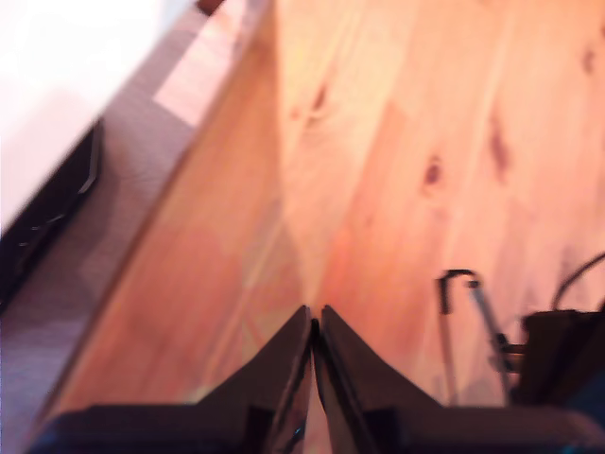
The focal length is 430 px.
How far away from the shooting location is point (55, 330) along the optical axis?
786 mm

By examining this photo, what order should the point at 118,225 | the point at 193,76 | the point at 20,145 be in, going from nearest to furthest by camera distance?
the point at 20,145 < the point at 118,225 < the point at 193,76

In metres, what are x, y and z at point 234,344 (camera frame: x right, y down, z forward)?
(-0.033, 0.051, 0.190)

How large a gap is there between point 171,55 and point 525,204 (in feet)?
2.76

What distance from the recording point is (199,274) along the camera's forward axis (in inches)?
7.19

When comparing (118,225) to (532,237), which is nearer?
(532,237)

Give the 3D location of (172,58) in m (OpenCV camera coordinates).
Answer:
(-0.300, -0.376, 0.944)

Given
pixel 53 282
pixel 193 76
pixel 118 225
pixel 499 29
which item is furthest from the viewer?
pixel 193 76

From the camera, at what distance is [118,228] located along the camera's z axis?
0.86 m

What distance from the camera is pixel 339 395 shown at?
9.4cm

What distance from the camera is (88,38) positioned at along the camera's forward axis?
16.3 cm

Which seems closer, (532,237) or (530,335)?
(530,335)

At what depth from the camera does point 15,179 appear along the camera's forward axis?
0.480ft

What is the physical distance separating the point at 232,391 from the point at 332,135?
175mm

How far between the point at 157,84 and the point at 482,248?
82.5 cm

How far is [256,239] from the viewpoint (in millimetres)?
201

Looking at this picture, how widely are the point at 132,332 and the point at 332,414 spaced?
96 millimetres

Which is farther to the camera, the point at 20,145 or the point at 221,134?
the point at 221,134

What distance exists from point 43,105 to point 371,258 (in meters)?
0.17

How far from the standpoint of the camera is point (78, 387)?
6.04 inches

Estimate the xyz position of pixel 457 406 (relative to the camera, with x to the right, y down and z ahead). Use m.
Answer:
(0.096, 0.114, 0.279)

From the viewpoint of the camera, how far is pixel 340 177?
23.5 centimetres

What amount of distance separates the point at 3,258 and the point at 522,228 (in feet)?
2.44
